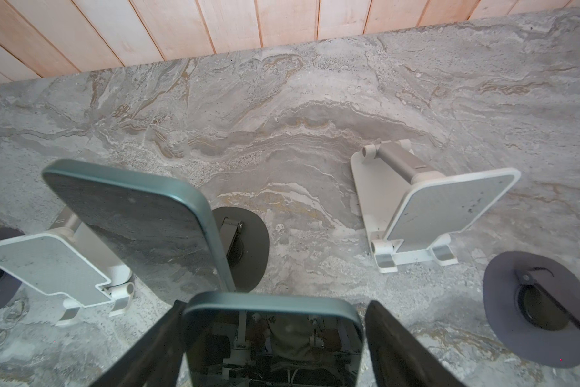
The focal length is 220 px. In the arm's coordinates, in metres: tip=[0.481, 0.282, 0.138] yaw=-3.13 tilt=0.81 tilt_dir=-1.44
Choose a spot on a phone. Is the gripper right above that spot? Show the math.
Phone: at (272, 349)
Going straight down, the gripper lands at: (273, 313)
Error right in the image: about 0.001 m
Error up in the image: about -0.011 m
Image right, in the arm's axes = (cos(yaw), sin(yaw)) = (cos(-3.13), sin(-3.13)) = (-1.000, -0.012)
Image up, in the arm's axes = (-sin(yaw), cos(yaw)) = (0.012, -1.000)
Move = error right * image right + error up * image up = 0.001 * (-1.000, -0.012) + (-0.011) * (0.012, -1.000) = (-0.001, 0.011) m
Target = tip + move = (0.481, 0.282) + (-0.001, 0.011) = (0.480, 0.293) m
Length of the move = sqrt((-0.001)^2 + 0.011^2) = 0.011 m
Lined up (within 0.02 m)? 0.011 < 0.02, so yes
